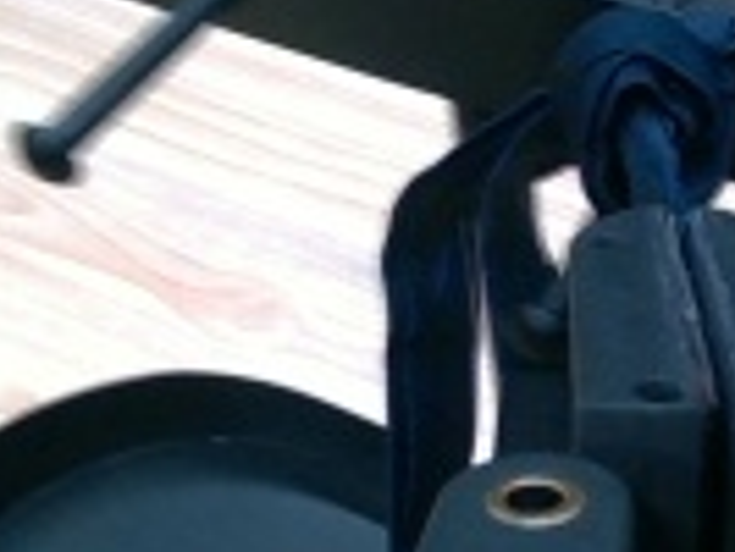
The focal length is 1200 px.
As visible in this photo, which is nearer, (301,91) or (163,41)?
(163,41)

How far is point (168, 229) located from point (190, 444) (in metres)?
0.095

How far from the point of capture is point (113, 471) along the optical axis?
0.347 metres

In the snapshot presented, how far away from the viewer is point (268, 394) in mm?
323

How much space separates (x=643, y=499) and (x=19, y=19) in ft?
1.587

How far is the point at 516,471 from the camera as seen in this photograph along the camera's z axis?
7.7cm

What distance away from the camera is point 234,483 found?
33.7 centimetres

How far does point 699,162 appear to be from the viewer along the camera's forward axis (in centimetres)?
12.9

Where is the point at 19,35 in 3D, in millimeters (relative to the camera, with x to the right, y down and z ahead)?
(-137, -97, 512)

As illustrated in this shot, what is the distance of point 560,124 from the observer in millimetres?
133

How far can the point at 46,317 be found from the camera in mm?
398

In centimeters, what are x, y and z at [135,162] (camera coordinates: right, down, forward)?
(-8.0, -4.0, 44.5)

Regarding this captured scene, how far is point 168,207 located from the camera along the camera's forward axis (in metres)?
0.426

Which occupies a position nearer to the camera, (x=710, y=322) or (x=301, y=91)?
(x=710, y=322)

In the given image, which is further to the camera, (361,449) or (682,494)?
(361,449)

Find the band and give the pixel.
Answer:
(433, 289)

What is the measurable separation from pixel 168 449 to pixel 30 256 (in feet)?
0.347

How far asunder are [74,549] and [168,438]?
3.8cm
